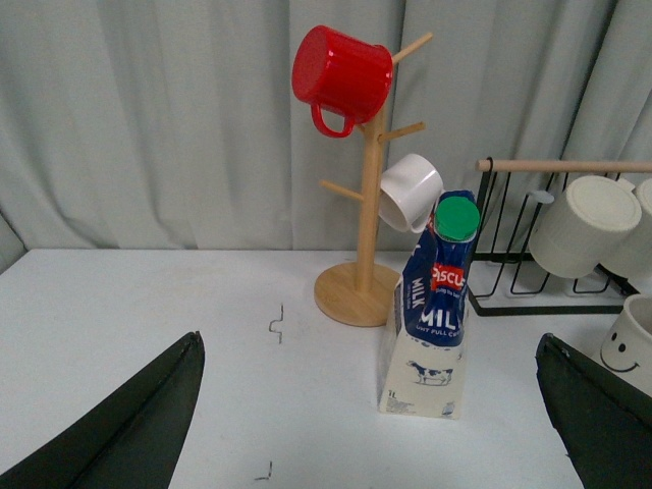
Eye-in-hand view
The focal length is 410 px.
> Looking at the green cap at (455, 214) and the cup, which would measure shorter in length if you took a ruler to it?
The green cap
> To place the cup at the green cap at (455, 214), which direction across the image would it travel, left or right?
Right
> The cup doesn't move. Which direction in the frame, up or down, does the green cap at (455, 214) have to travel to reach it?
Up
